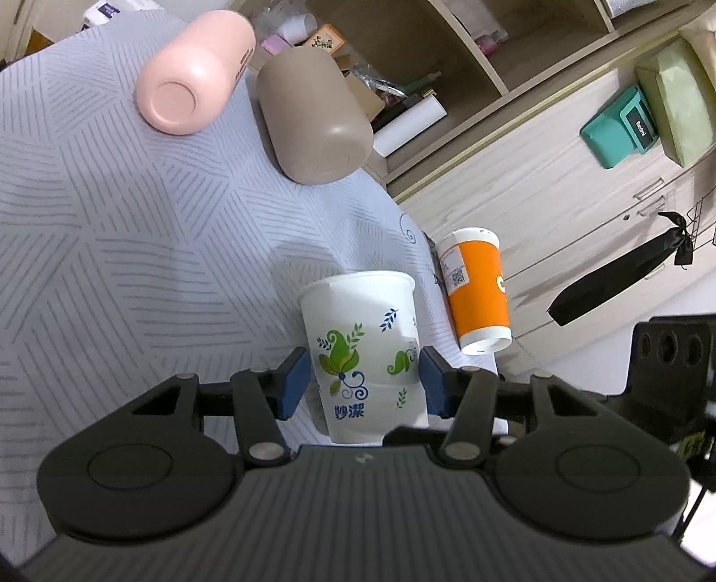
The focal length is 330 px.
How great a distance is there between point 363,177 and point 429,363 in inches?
10.62

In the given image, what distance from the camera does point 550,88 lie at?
1.593 ft

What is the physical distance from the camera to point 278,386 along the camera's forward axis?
106mm

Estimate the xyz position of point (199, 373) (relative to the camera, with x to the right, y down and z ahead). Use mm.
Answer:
(-70, 42, 128)

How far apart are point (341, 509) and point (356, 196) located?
30.2 cm

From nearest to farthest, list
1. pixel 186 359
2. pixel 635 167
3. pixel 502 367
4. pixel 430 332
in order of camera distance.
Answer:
pixel 186 359
pixel 430 332
pixel 635 167
pixel 502 367

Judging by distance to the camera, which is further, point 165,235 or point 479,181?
point 479,181

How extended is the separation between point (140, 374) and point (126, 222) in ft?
0.232

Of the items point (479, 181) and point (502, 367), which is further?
point (502, 367)

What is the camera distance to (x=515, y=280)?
843mm

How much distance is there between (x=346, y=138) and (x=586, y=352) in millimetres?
1473

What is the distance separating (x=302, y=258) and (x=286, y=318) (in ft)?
0.164

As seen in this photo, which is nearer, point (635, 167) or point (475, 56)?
point (475, 56)

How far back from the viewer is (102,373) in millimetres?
92

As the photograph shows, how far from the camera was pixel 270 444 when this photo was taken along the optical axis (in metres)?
0.063

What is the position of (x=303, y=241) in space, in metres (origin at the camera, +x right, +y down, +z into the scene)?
(-0.040, -0.024, 0.228)

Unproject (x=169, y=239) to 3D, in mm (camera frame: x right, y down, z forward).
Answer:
(-94, -18, 144)

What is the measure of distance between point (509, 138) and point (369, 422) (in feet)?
1.920

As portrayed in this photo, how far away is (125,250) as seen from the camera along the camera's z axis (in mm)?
121

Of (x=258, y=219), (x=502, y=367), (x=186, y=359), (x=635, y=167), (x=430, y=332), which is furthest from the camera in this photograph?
(x=502, y=367)

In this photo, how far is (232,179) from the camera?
19.7 cm

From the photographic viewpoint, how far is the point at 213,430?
11.8 cm

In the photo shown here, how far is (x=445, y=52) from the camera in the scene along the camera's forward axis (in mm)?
691
